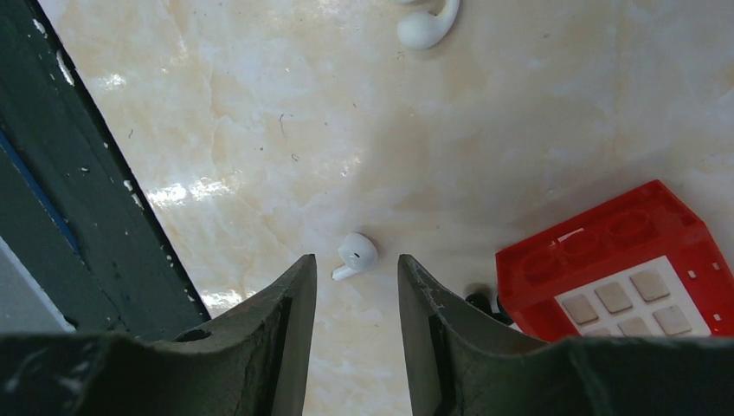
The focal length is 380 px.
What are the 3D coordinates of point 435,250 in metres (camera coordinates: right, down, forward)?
(0.031, 0.018, 0.170)

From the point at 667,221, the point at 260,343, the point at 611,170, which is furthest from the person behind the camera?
the point at 611,170

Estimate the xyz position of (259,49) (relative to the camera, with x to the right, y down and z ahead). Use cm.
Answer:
(-4.2, -6.3, 14.6)

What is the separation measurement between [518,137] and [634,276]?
7.7 cm

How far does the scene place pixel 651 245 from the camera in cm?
11.3

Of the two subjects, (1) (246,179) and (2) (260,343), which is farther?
(1) (246,179)

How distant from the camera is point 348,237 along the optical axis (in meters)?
0.176

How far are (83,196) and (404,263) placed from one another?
0.618 ft

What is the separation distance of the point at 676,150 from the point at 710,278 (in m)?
0.050

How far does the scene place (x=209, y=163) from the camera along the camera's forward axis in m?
0.177

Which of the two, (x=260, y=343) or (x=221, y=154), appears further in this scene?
(x=221, y=154)

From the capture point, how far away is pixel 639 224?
122mm

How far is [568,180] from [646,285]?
0.188 ft

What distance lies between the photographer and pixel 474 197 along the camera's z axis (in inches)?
6.05

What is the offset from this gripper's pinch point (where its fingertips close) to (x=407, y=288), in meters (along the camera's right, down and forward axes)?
(0.016, 0.003, -0.034)

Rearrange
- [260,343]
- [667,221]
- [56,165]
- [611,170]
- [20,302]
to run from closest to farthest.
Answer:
[260,343] < [667,221] < [611,170] < [56,165] < [20,302]

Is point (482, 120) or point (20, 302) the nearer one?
point (482, 120)

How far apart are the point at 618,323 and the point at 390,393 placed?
130 millimetres

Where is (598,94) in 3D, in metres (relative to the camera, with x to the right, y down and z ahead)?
(0.079, -0.039, 0.126)

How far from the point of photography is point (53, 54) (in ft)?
0.553

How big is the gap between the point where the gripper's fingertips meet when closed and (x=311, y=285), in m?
0.028

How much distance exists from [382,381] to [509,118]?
0.165 m

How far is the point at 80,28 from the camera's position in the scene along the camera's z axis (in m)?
0.160

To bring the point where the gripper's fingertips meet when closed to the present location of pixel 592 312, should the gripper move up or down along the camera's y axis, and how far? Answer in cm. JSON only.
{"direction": "down", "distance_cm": 2.4}

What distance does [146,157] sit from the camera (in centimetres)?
18.5

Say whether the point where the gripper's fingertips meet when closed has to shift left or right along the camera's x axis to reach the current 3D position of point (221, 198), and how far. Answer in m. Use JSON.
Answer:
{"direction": "left", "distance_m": 0.069}

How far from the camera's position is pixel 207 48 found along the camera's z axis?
151 mm
